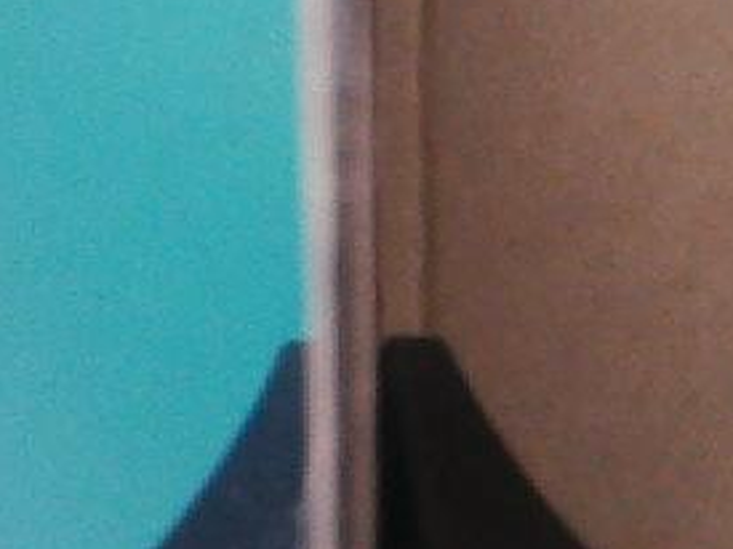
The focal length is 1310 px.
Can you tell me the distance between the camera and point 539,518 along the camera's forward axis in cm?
9.0

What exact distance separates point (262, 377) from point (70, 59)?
11.7 centimetres

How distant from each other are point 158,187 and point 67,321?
0.08 meters

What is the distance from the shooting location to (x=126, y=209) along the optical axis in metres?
0.41

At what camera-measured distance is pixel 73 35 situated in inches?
15.92

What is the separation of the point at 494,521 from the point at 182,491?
35.1 cm

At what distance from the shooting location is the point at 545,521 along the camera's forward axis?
9.0cm

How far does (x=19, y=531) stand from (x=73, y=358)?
9.1cm

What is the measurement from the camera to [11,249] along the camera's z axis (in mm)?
460

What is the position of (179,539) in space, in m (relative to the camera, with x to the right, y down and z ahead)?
(-0.012, 0.016, 0.086)

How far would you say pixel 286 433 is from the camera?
0.10 meters

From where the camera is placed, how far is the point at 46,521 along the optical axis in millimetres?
493

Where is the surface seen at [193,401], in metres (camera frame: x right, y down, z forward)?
(-0.053, 0.038, 0.413)

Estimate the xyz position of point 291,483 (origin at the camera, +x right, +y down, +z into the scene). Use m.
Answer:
(-0.005, 0.014, 0.093)

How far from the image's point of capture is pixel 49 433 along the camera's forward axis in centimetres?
47.5

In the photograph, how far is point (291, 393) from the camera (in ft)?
0.35

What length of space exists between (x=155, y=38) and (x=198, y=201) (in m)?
0.05
